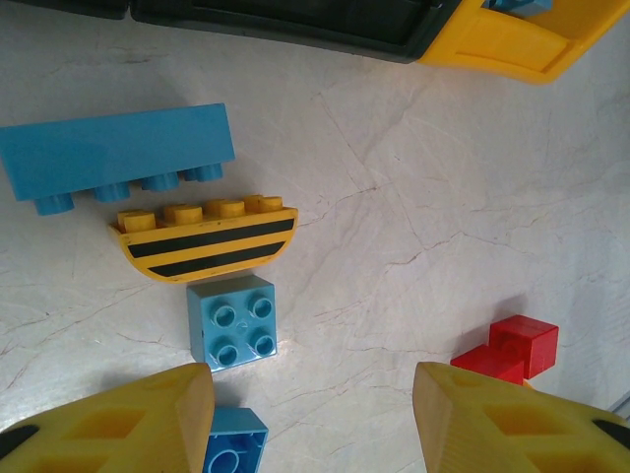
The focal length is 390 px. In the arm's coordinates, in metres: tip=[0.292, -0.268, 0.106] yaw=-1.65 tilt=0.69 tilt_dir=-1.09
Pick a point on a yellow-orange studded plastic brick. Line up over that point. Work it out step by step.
Yellow-orange studded plastic brick: at (221, 236)
Spot straight below the gripper: (210, 315)
Offset right in the image ≈ 0.001 m
Offset up in the image ≈ 0.031 m
Image right, in the arm's axes = (cos(yaw), sin(yaw)) = (cos(-1.65), sin(-1.65)) = (-0.079, -0.997)
Image up, in the arm's axes = (-sin(yaw), cos(yaw)) = (0.997, -0.079)
Move = offset right × image right + offset up × image up = 0.001 × (-0.079, -0.997) + 0.031 × (0.997, -0.079) = (0.031, -0.003) m
Target = tip + move = (0.292, -0.268) + (0.031, -0.003) = (0.323, -0.271) m
Length of the move = √(0.031² + (-0.003)²) = 0.031 m
Lined up to begin with (within 0.02 m)? 0.031 ≥ 0.02, so no
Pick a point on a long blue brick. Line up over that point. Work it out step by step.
Long blue brick: at (53, 160)
Spot straight below the gripper: (210, 315)
Offset right in the image ≈ -0.047 m
Offset up in the image ≈ 0.054 m
Image right, in the arm's axes = (cos(yaw), sin(yaw)) = (cos(-1.65), sin(-1.65)) = (-0.079, -0.997)
Image up, in the arm's axes = (-sin(yaw), cos(yaw)) = (0.997, -0.079)
Move = offset right × image right + offset up × image up = -0.047 × (-0.079, -0.997) + 0.054 × (0.997, -0.079) = (0.058, 0.043) m
Target = tip + move = (0.292, -0.268) + (0.058, 0.043) = (0.350, -0.225) m
Length of the move = √(0.058² + 0.043²) = 0.072 m
Lined up to begin with (within 0.02 m)? 0.072 ≥ 0.02, so no
